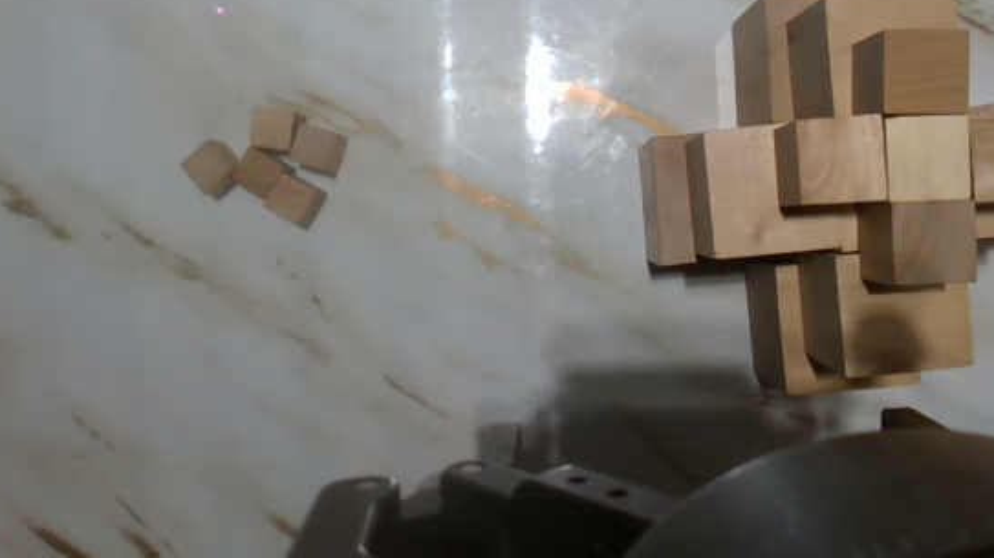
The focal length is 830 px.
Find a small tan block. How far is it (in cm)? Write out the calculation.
Position in the image: (207, 165)
Endpoints: (195, 186), (232, 150)
Size in pixels = sqrt((232 - 195)^2 + (186 - 150)^2) = 52 px
Real size ≈ 2.5 cm
Depth = focal length * real size / size in pixels = 830 * 2.5 / 52 = 39.9 cm
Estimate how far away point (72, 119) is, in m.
0.426
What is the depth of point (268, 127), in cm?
40.8
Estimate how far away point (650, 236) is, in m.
0.403
